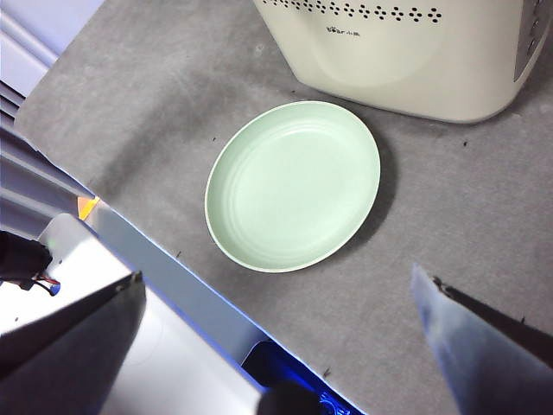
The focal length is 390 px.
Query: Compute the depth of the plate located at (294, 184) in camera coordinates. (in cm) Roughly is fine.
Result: 43
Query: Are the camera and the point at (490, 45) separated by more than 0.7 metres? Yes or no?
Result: No.
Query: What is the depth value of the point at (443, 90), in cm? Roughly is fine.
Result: 33
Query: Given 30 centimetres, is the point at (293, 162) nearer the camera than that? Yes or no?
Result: No.
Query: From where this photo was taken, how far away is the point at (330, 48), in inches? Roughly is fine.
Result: 14
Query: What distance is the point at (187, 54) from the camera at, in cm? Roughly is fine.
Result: 62
